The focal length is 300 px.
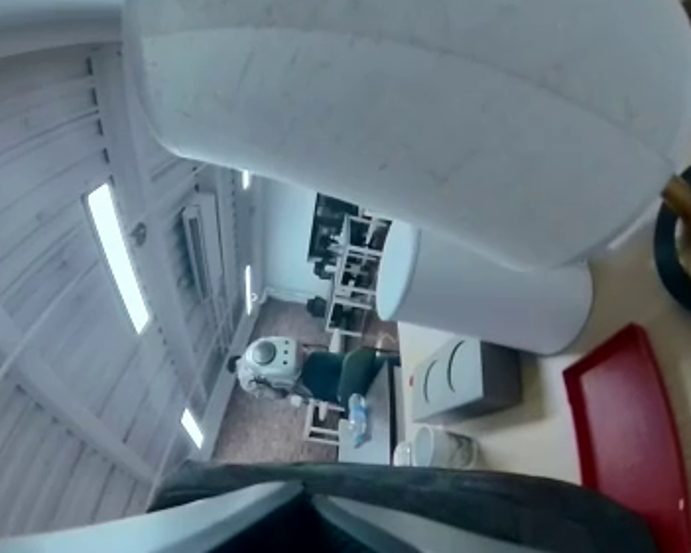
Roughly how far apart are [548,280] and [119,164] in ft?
9.714

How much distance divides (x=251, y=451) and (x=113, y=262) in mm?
3424

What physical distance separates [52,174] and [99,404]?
6.710ft

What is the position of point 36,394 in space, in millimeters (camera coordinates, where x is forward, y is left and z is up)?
(1237, 2053, -706)

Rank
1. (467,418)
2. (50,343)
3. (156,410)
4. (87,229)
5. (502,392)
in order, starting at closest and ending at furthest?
(502,392) < (467,418) < (50,343) < (87,229) < (156,410)

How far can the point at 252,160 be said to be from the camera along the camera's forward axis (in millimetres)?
107

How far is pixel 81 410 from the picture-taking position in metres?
1.543

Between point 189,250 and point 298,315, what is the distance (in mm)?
1973

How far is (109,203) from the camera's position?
1470 millimetres

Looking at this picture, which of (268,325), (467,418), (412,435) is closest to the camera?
(467,418)

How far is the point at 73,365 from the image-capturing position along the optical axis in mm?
1748

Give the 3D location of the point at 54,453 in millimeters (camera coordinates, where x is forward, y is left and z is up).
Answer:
(1374, 2261, -1304)

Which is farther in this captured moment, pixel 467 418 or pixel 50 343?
pixel 50 343

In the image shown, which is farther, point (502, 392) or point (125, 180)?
point (125, 180)

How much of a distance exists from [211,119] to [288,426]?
4.681 meters

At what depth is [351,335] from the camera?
470.2cm

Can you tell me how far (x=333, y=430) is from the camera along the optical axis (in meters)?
4.298

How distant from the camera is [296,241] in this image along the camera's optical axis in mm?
4712

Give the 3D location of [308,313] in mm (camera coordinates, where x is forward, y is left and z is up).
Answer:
(4740, 601, -599)

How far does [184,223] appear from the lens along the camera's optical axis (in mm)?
3426

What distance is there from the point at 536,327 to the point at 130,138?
284.7 centimetres

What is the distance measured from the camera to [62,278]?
165.6 cm

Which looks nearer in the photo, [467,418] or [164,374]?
[467,418]
